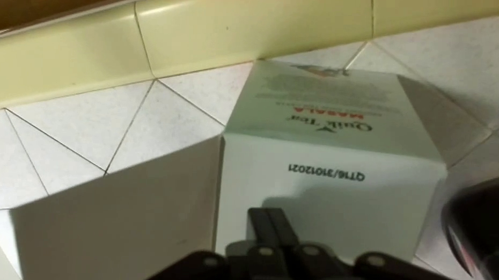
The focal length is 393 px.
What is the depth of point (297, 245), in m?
0.14
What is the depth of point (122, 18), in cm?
28.5
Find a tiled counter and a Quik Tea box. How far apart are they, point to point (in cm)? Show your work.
Tiled counter: at (178, 119), depth ≈ 32.2 cm
Quik Tea box: at (330, 146), depth ≈ 16.6 cm
Gap across the image ≈ 8.1 cm
Depth gap = 32.2 − 16.6 = 15.6 cm
Total distance = √(gap across the image² + depth gap²) = √(8.1² + 15.6²) = 17.6 cm
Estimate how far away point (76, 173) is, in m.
0.38
